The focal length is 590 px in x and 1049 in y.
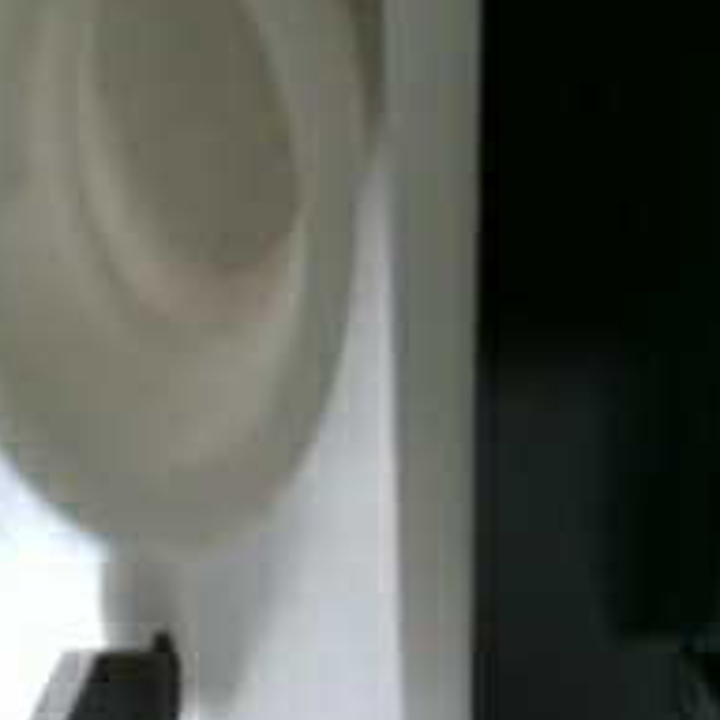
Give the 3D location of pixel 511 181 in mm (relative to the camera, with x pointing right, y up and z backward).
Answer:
(19, 12, -73)

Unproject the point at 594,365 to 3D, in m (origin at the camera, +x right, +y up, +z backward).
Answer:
(0.031, 0.000, -0.078)

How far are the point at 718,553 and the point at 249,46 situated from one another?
0.076 m

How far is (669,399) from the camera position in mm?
79

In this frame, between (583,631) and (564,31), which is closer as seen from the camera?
(564,31)

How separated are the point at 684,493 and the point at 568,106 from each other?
3.7cm

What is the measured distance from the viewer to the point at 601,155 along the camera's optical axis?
72 mm

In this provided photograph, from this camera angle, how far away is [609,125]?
0.071 m

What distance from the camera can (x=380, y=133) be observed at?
0.229 feet

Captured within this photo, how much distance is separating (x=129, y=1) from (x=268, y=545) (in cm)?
4.3

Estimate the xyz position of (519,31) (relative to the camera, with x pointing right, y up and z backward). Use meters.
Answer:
(0.019, 0.022, -0.069)

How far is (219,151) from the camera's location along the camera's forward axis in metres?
0.067

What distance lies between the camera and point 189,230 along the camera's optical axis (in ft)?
0.226

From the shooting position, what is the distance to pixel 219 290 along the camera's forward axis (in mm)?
68

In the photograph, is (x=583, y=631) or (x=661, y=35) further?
(x=583, y=631)

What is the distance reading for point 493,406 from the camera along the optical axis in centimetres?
8.0

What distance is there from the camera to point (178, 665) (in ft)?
0.296

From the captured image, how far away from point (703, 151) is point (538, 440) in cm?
2.9
